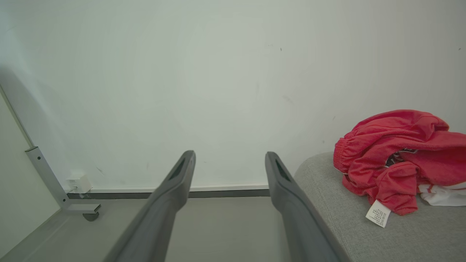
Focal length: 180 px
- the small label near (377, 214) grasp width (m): 0.026
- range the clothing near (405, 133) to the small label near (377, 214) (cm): 12.6
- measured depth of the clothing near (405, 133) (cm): 25.4
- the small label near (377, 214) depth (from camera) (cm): 24.6
